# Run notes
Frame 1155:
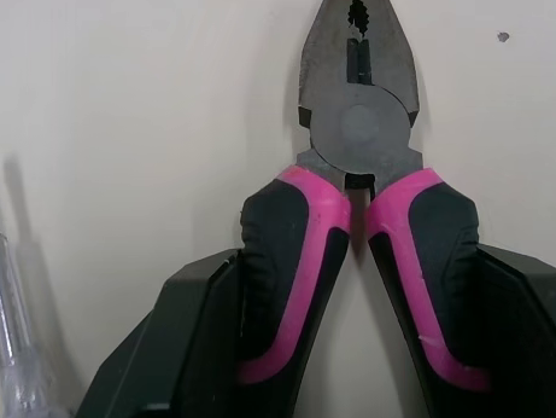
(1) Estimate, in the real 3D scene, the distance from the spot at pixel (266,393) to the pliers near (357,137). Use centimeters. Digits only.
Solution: 5.5
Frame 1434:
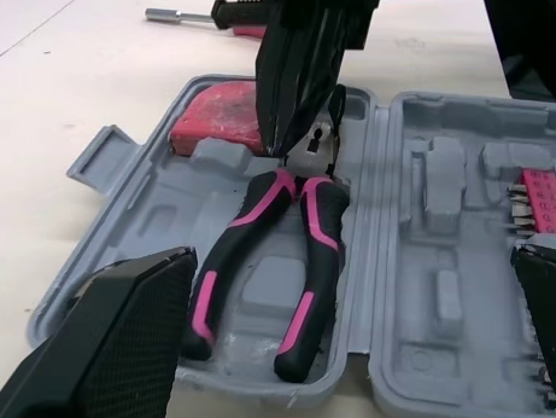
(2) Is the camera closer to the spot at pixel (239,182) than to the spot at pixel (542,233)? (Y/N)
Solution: N
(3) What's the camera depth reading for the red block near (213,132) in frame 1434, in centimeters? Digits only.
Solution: 26.4
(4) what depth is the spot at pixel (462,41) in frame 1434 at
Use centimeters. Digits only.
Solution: 38.2
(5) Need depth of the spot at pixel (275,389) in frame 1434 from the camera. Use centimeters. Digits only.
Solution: 15.6
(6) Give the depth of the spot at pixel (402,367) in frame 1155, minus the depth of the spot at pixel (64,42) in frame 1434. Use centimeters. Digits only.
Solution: -31.4
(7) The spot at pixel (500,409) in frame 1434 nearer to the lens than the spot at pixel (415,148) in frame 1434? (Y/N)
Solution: Y
